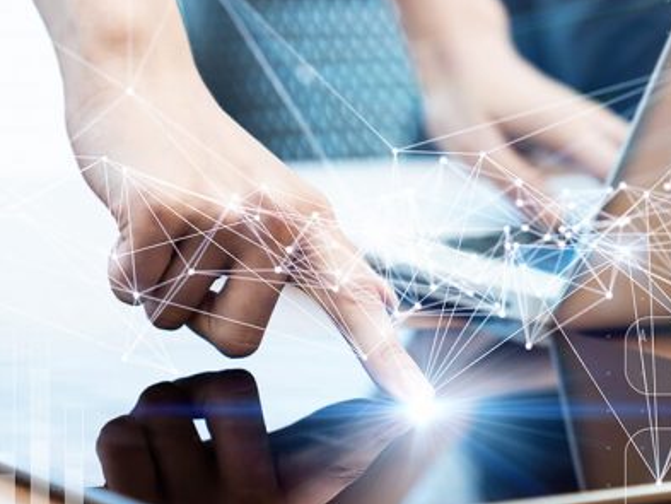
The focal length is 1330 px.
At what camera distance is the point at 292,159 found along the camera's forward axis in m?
0.56

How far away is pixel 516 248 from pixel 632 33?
106 millimetres

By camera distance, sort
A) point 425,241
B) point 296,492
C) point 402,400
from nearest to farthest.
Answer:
point 296,492
point 402,400
point 425,241

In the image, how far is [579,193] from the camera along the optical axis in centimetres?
56

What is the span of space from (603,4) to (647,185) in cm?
8

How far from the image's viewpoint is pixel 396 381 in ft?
1.67

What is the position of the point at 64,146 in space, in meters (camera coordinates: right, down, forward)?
(-0.11, -0.04, 0.55)

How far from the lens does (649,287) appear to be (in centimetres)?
59

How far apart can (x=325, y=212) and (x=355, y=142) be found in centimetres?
3

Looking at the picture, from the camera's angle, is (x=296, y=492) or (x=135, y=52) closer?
(x=296, y=492)

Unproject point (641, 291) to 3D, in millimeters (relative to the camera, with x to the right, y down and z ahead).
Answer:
(136, 18, 585)

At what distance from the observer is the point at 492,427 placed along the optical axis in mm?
442

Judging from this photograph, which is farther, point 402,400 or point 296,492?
point 402,400

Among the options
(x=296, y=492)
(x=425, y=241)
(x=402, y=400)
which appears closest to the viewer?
(x=296, y=492)

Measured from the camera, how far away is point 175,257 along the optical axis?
0.54 m

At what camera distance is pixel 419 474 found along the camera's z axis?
0.38 metres

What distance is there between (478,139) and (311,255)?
9cm

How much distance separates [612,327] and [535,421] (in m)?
0.15

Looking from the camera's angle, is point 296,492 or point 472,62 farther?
point 472,62

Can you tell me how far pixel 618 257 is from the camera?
57cm

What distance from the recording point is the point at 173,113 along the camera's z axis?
1.76 ft

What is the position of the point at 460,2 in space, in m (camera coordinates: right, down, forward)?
(0.05, -0.11, 0.56)

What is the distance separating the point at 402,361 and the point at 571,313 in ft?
0.32
